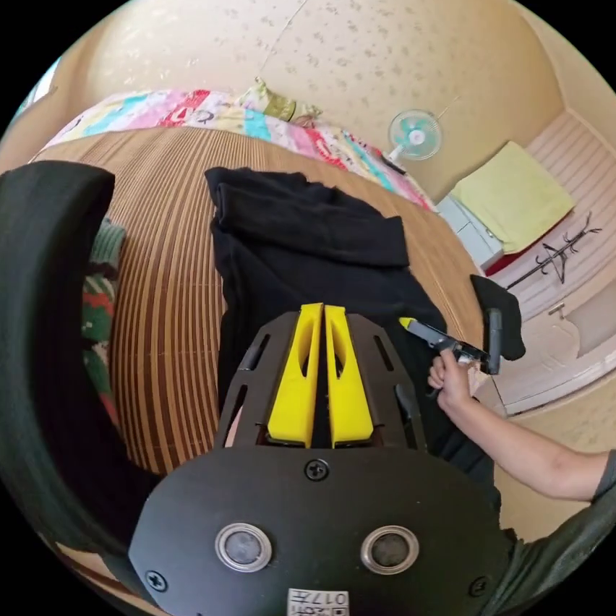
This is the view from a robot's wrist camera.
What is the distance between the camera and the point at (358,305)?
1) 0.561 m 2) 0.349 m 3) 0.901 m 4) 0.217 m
2)
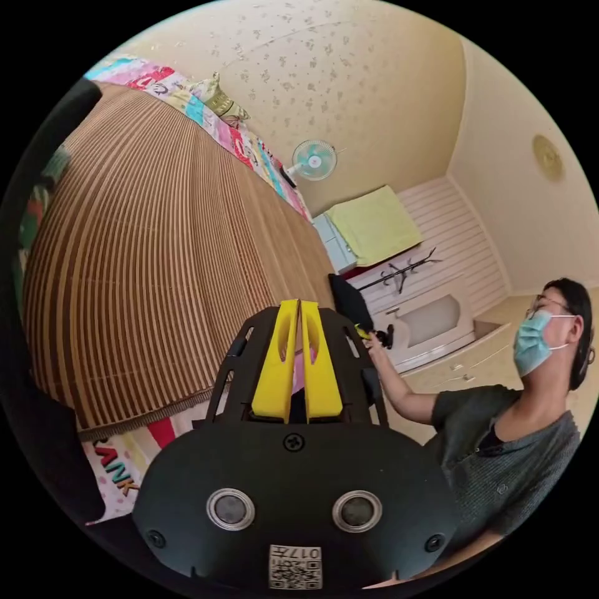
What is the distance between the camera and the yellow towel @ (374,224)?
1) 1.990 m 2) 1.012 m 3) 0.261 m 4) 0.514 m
1)
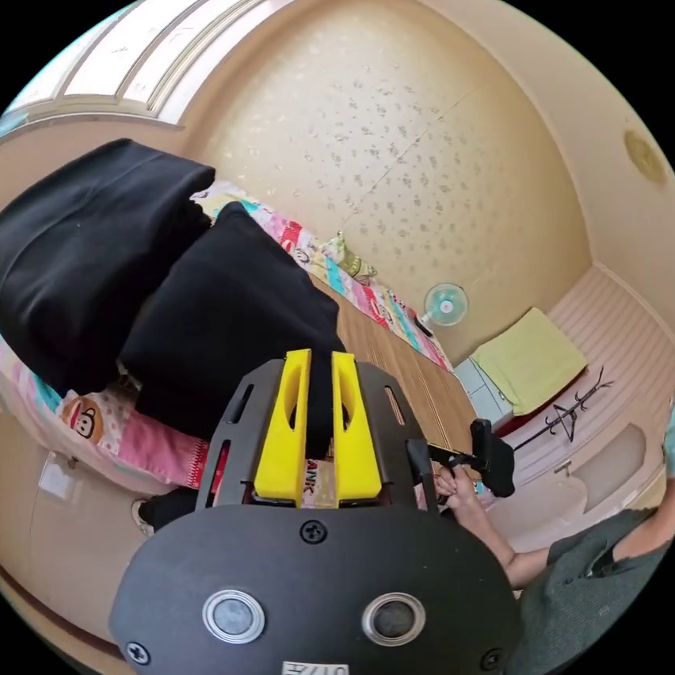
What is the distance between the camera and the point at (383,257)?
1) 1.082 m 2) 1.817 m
2)
